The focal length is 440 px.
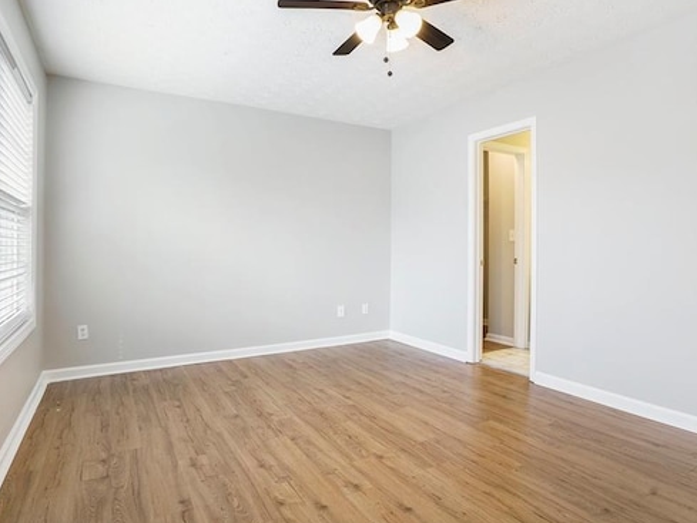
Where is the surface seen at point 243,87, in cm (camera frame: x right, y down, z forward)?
(-90, -150, 386)

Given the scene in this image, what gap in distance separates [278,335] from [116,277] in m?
1.58

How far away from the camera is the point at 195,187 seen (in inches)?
166

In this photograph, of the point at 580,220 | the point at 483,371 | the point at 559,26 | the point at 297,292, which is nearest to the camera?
the point at 559,26

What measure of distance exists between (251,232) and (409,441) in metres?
2.69

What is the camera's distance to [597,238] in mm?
3031

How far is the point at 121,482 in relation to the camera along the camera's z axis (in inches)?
85.3

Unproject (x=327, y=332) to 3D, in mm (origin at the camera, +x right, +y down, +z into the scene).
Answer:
(-225, 777, 4912)

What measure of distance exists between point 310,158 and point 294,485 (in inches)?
134

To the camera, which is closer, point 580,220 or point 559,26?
point 559,26

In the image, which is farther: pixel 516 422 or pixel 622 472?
pixel 516 422

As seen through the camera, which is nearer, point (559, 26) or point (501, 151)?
point (559, 26)

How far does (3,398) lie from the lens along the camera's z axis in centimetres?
237

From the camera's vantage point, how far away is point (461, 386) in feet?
11.3

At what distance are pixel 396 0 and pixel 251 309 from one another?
320cm

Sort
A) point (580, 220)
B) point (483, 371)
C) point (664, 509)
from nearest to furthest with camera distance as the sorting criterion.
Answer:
point (664, 509)
point (580, 220)
point (483, 371)

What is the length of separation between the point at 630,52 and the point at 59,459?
13.5 ft

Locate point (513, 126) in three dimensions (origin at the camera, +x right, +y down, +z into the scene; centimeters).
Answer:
(138, -113, 361)

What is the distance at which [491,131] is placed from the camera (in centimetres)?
384

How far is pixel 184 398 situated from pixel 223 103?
2680 mm

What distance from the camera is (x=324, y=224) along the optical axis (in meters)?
4.86

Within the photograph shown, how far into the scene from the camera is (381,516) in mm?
1832

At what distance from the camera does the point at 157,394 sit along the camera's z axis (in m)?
3.41
